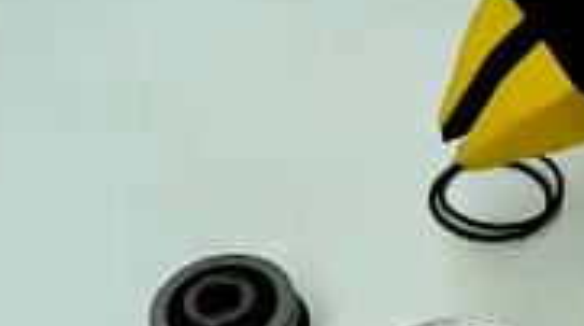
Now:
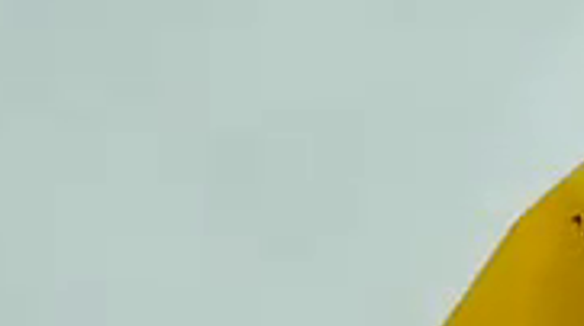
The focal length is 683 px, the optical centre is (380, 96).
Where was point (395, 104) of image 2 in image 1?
[263, 115]
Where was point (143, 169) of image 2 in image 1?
[71, 168]
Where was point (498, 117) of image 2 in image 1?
[341, 119]
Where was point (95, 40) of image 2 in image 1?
[38, 81]
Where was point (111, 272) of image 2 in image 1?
[43, 236]
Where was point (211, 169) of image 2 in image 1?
[121, 165]
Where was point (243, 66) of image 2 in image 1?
[152, 94]
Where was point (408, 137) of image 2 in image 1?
[270, 136]
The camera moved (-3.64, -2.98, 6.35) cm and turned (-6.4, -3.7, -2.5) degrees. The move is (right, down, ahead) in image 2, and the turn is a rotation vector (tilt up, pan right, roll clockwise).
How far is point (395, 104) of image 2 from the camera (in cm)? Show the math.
Same point in image 1: (263, 115)
Lens distortion: small
With the camera's turn undone = (263, 115) rotated by (6.4, 3.7, 2.5) degrees = (309, 35)
Shift in x = 309 - 395 = -86 px
Pixels from centre = 309 - 380 = -71 px
Depth = (focal length · move right - pixels from centre · move ahead) / shift = (683 · (-3.64) - (-71) · 6.35) / (-86) = (-2486.12 - (-450.85)) / (-86) = -2035.27 / (-86) = 23.7 cm
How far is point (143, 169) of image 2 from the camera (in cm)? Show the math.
Same point in image 1: (71, 168)
Lens distortion: too large to triangulate
Depth ≈ 21.6 cm
